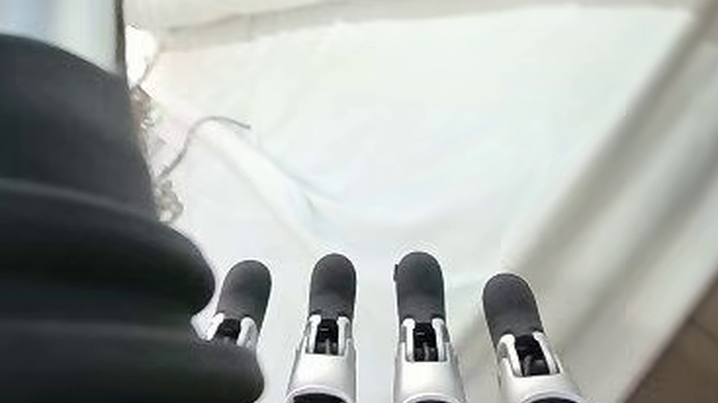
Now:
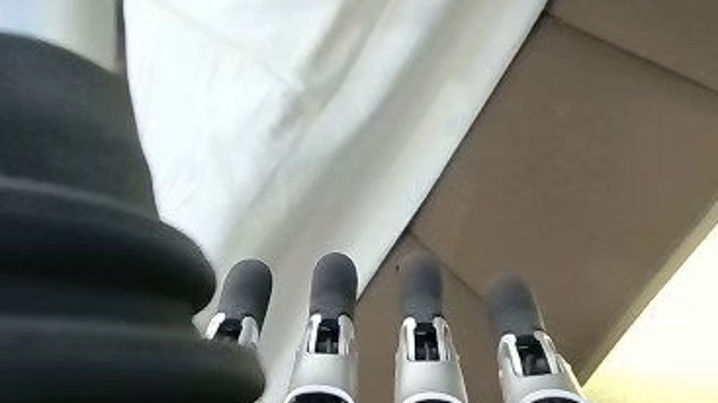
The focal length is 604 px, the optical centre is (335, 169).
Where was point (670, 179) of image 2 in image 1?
out of view
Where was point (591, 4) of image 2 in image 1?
out of view
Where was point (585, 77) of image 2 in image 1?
out of view
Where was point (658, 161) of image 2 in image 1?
out of view
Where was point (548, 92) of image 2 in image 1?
out of view
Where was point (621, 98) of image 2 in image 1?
out of view
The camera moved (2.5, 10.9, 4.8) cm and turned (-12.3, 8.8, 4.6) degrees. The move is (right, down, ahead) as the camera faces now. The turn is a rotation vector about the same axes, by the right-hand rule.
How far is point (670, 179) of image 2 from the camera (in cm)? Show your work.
Same point in image 1: out of view, so can't triangulate
Depth ≈ 39.4 cm
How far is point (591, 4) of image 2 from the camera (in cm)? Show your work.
Same point in image 1: out of view, so can't triangulate
Depth ≈ 43.1 cm
